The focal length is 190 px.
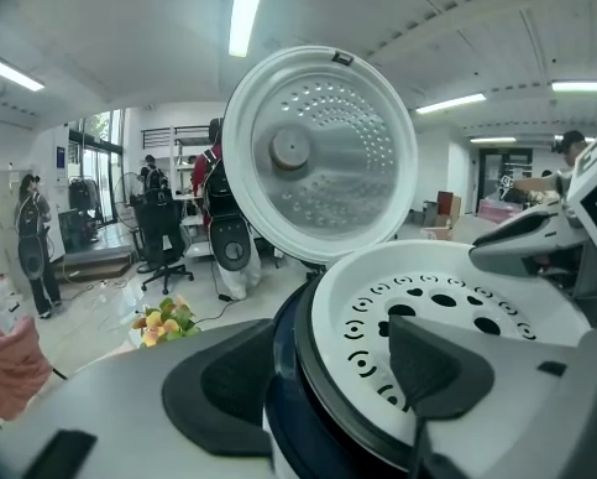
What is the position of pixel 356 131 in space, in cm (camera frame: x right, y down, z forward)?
(7.1, -13.9, 20.9)

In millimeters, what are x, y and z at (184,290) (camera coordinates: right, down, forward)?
(-1310, 578, 2005)

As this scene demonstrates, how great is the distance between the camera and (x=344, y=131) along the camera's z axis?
204 millimetres

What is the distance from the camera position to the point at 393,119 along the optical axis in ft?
0.714

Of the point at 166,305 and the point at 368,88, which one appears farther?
the point at 166,305

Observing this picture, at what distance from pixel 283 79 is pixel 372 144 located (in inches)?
5.47

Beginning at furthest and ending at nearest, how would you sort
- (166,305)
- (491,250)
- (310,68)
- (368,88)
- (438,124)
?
(438,124), (166,305), (368,88), (310,68), (491,250)

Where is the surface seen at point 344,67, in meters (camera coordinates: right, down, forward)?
(0.048, -0.216, 0.175)

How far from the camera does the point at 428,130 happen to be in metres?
3.830

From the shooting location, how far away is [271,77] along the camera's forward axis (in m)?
0.154

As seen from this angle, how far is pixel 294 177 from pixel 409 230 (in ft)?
14.722

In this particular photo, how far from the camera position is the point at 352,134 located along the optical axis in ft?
0.682

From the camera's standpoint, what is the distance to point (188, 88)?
2.295 metres

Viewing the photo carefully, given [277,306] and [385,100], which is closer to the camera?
[385,100]

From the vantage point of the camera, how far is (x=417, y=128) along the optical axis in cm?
401.7

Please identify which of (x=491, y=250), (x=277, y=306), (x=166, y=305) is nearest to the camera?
(x=491, y=250)

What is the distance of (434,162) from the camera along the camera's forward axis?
3951mm

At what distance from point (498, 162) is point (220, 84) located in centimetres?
716.1

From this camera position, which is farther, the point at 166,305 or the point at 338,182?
the point at 166,305

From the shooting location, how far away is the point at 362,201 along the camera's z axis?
0.765 ft

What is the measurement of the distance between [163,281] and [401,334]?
9.010ft

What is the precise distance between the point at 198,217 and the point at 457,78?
15.487 ft

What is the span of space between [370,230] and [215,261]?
2.851 metres
